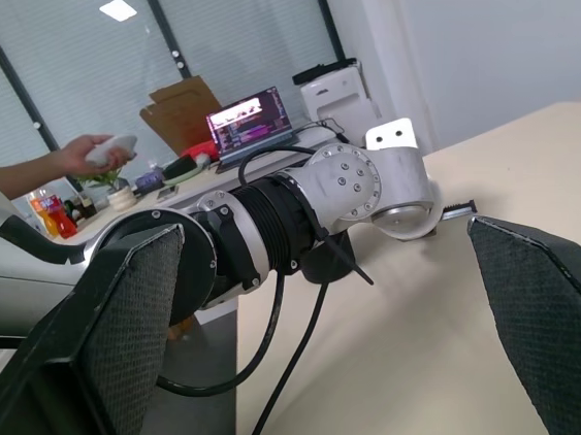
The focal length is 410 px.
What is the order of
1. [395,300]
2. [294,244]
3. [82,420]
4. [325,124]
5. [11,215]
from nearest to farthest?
[82,420] → [11,215] → [294,244] → [395,300] → [325,124]

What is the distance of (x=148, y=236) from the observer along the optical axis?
8.7 cm

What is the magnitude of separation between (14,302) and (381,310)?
0.263 metres

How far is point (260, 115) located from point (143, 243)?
5.064 ft

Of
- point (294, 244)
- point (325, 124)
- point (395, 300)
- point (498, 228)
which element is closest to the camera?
point (498, 228)

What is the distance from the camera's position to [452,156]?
0.622 metres

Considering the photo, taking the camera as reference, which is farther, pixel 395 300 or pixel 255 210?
pixel 395 300

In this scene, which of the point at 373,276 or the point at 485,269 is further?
the point at 373,276

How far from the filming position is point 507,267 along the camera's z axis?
8.6 centimetres

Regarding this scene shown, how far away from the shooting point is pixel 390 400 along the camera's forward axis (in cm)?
26.5

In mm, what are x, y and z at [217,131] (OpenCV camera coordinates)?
(-284, -334, 1582)

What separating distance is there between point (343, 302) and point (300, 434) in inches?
5.31

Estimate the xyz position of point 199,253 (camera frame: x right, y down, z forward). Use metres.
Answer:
(-0.050, 0.020, 0.226)

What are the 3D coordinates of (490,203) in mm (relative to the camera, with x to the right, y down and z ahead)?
(217, -15, 444)

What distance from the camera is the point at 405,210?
30.4 centimetres

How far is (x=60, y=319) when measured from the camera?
63 millimetres

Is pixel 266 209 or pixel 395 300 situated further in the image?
pixel 395 300

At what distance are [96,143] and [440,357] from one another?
837mm

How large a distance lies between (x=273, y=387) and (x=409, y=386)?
4.01 inches

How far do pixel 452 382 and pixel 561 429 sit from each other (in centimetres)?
20.6

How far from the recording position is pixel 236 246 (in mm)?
244

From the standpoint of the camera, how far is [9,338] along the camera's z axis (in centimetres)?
20.2

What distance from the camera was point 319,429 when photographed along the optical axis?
0.266 metres
